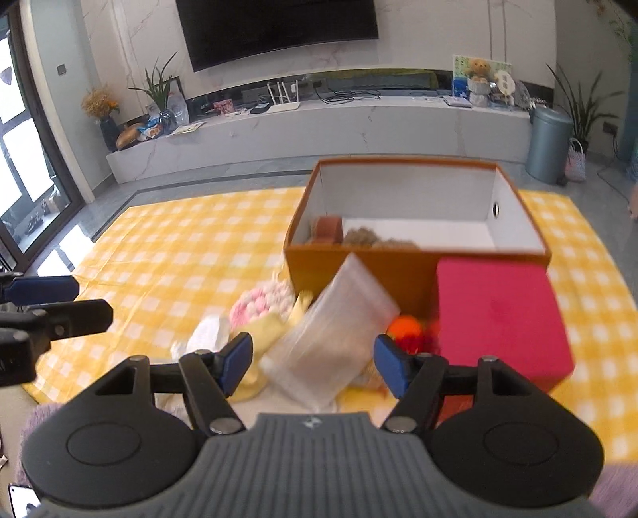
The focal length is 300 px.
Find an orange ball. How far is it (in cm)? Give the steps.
Pixel: (405, 326)
Opposite edges: (386, 330), (420, 322)
Size in pixels = sqrt((420 - 386)**2 + (330 - 322)**2) = 35 px
Real size ~ 3.7 cm
Depth = focal length * real size / size in pixels = 300 * 3.7 / 35 = 31.7 cm
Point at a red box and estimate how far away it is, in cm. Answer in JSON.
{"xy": [498, 314], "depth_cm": 20.4}
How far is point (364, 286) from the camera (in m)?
0.295
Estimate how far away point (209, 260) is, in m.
0.487
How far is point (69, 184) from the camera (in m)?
1.949
